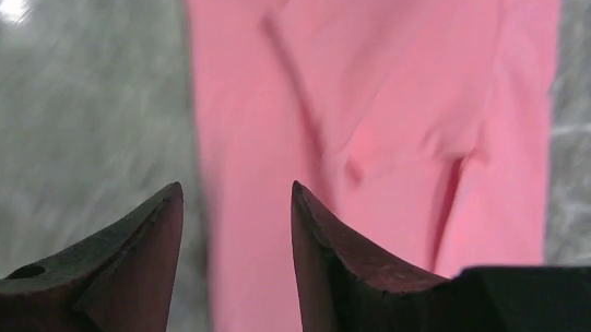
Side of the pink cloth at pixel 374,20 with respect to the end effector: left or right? right
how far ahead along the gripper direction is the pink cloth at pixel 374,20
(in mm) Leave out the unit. 127
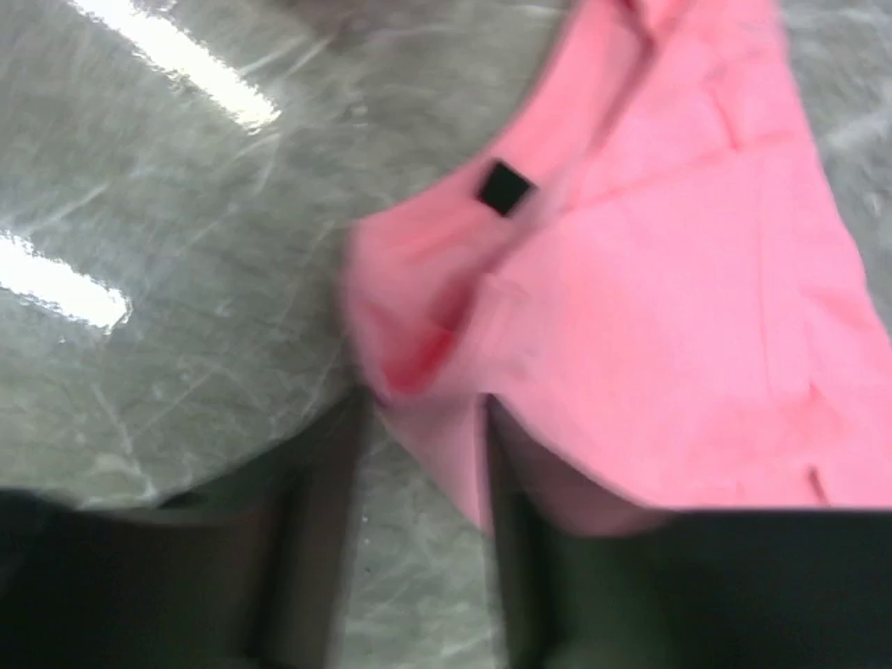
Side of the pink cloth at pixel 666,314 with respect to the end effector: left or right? right
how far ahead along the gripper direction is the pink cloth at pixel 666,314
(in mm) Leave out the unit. 88
